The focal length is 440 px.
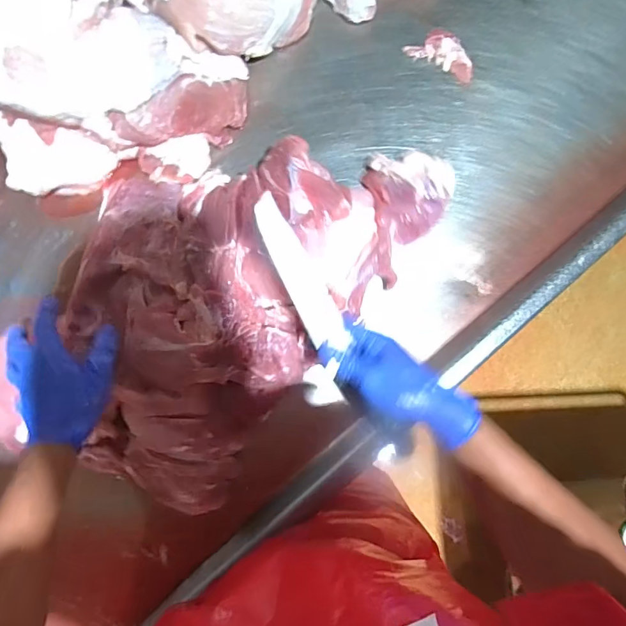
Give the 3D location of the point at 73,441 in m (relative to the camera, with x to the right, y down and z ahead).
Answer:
(-0.216, 0.116, 0.397)

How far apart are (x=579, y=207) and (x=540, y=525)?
0.447 metres

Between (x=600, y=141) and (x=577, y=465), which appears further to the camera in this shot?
(x=577, y=465)

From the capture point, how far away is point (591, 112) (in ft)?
2.064

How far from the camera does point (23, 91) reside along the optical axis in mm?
461

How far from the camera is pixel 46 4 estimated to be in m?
0.467

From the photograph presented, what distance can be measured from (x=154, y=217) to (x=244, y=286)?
0.145 metres

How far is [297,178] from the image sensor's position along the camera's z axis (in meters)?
0.505

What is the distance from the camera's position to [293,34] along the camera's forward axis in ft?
2.020

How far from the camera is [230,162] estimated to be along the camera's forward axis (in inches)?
23.71

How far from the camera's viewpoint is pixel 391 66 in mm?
628

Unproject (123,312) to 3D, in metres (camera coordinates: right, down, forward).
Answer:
(-0.215, 0.000, 0.499)

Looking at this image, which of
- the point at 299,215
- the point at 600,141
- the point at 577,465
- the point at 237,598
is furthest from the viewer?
the point at 577,465

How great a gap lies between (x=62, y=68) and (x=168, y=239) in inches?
8.12

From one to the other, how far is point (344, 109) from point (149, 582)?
660mm

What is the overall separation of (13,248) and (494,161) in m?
0.656

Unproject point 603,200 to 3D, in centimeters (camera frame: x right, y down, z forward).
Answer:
(40.0, -15.5, 60.5)

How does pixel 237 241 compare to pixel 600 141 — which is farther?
pixel 600 141

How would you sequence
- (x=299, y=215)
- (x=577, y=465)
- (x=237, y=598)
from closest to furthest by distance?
(x=237, y=598) → (x=299, y=215) → (x=577, y=465)

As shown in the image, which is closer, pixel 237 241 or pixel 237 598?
pixel 237 598

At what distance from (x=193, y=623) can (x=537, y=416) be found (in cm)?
134.7

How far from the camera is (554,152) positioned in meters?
0.617

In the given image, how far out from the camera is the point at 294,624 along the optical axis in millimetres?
276
